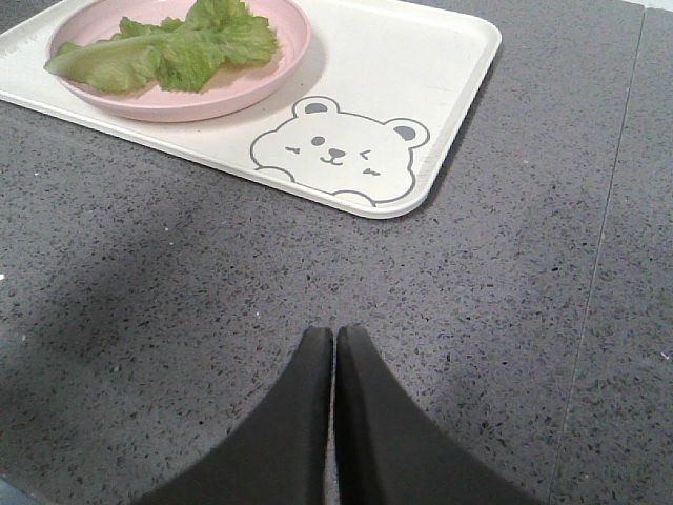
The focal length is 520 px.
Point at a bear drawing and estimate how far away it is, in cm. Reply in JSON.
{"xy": [328, 149], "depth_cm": 35.4}
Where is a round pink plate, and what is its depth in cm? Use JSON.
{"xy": [232, 89], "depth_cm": 39.5}
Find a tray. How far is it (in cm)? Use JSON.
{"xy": [353, 137], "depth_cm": 36.2}
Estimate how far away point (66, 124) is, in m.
0.376
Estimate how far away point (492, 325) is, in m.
0.261
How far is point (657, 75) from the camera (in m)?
0.422
